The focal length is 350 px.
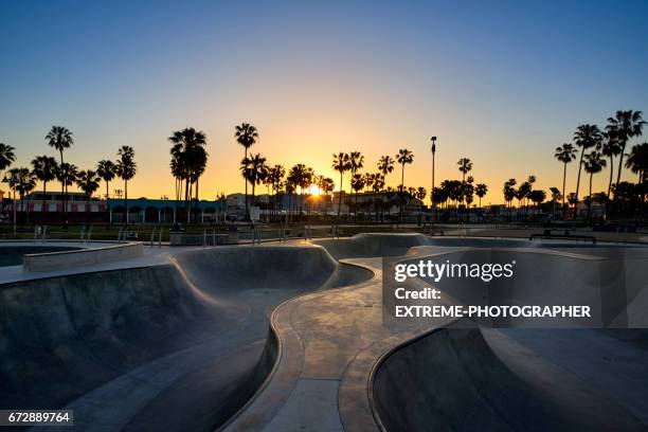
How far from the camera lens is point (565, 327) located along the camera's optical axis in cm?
1512

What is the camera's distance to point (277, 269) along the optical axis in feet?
69.2

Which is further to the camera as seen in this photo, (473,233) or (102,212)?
(102,212)

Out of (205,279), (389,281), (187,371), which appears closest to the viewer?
(187,371)

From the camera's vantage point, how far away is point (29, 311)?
9.81 m

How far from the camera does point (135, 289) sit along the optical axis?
43.2 ft

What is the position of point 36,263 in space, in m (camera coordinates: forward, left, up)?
(12.58, 10.39, -1.70)

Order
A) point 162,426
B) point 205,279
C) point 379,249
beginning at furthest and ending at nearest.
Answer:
point 379,249
point 205,279
point 162,426

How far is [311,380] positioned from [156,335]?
28.4ft

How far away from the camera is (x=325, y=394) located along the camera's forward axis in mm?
5094

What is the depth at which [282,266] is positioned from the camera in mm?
21281

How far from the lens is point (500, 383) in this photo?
9094 millimetres

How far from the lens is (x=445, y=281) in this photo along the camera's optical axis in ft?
64.1

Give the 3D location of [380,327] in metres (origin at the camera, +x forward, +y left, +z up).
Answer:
(8.24, -1.34, -2.65)

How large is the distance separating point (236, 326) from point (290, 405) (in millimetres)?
9554

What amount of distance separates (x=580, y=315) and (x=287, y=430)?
54.3 ft

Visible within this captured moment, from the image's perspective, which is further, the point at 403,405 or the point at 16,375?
the point at 16,375

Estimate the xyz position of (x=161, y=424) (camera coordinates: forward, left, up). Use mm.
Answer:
(7660, 3579, -4582)

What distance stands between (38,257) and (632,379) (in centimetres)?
2004

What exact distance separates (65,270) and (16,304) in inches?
142

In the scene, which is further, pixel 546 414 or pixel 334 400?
pixel 546 414

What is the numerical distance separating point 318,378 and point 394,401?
1.28m

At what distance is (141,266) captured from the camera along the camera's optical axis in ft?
46.8
